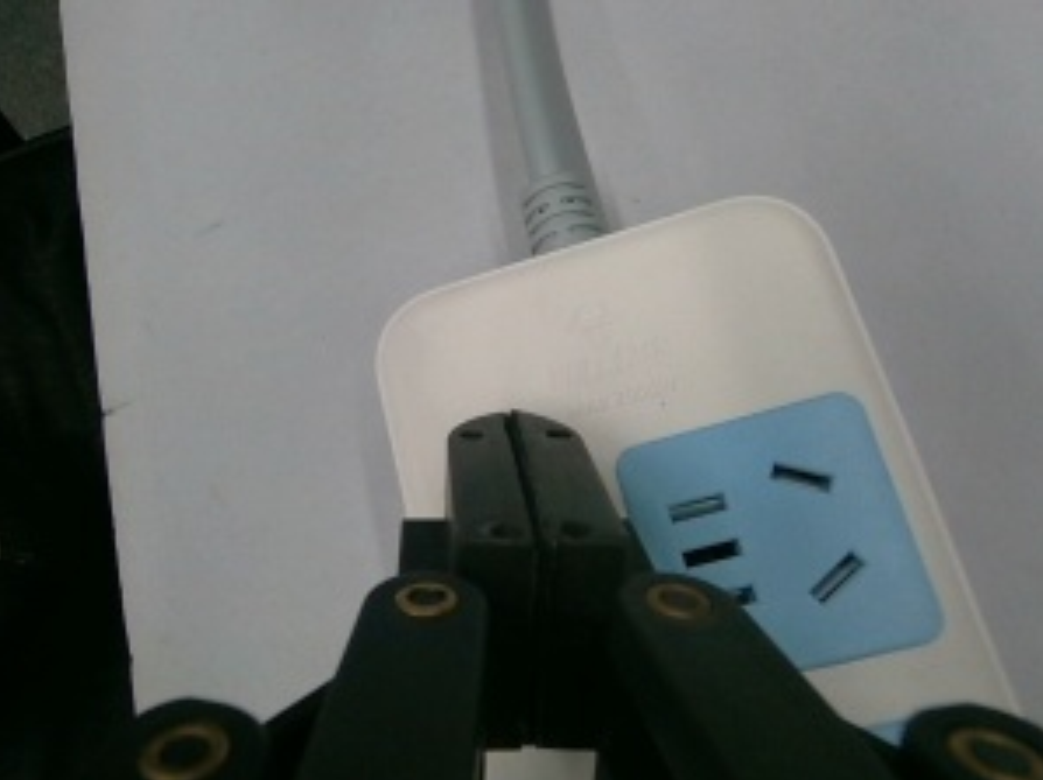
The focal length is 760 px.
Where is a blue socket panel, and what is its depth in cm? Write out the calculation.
Pixel: (785, 526)
Endpoints: (744, 419), (815, 667)
Size in pixels = sqrt((815 - 744)^2 + (667 - 419)^2) = 258 px
Physical size: about 3.4 cm
Depth = focal length * physical size / size in pixels = 760 * 3.4 / 258 = 10.0 cm
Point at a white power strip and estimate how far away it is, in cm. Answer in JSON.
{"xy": [659, 428], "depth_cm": 10.8}
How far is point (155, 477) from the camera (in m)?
0.16
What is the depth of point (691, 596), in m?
0.07
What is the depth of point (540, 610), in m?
0.07
